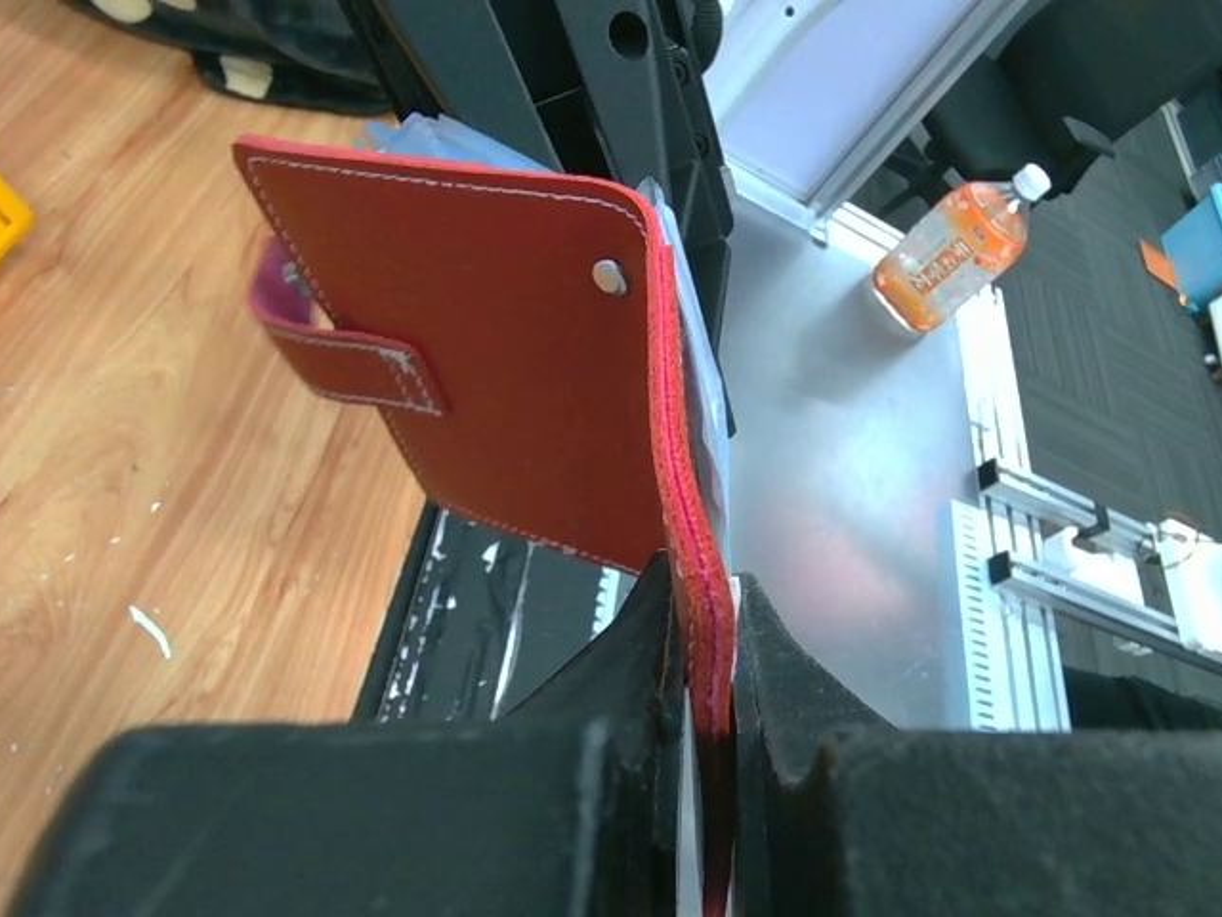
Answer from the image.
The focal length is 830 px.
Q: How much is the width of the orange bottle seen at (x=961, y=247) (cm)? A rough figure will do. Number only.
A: 9
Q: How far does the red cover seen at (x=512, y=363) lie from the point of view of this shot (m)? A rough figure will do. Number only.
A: 0.14
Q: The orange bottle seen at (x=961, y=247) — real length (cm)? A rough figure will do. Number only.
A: 20
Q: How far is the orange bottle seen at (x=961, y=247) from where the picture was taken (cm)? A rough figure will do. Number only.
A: 82
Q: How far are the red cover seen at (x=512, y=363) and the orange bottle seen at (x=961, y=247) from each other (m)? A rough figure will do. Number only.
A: 0.76
